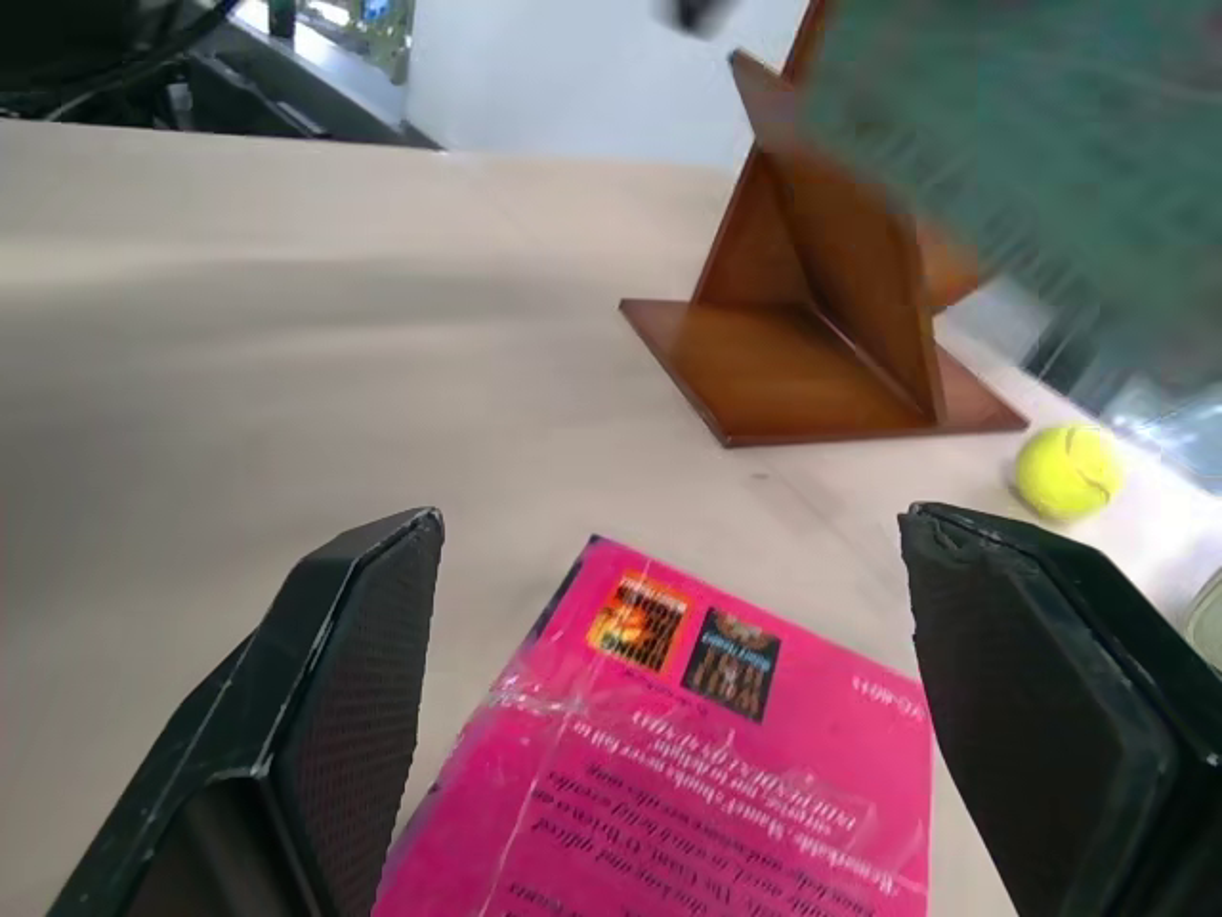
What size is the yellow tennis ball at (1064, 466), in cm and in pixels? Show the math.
Real size ≈ 5.7 cm
Opposite edges: (1049, 429), (1086, 517)
Size in the image = √((1086 − 1049)² + (517 − 429)²) = 95 px
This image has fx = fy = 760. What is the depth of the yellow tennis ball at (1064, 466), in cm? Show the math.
Distance = focal length × real size ÷ size in the image = 760 × 5.7 ÷ 95 = 45.6 cm
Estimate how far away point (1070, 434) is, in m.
0.448
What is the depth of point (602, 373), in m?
0.438
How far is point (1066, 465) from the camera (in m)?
0.441
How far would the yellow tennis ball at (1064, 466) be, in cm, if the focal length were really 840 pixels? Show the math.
Distance = focal length × real size ÷ size in the image = 840 × 5.7 ÷ 95 = 50.4 cm
